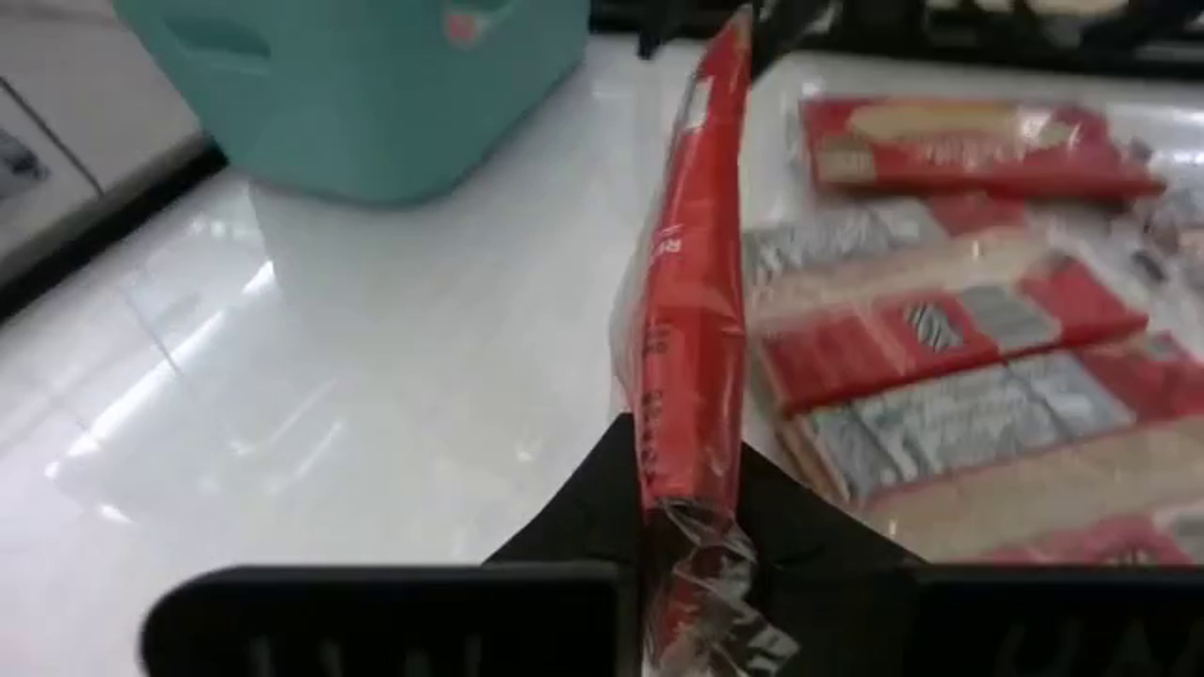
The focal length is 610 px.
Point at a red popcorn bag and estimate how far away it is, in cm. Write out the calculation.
Position in the image: (888, 141)
Opposite edges: (806, 140), (1144, 154)
Apparent span = √((1144 − 806)² + (154 − 140)²) = 338 px
Real span ≈ 16.6 cm
Depth = focal length × real span ÷ apparent span = 610 × 16.6 ÷ 338 = 30.0 cm
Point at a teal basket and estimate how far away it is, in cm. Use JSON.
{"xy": [358, 96], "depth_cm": 26.8}
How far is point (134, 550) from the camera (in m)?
0.20
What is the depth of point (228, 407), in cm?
24.0
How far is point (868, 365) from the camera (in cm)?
22.3
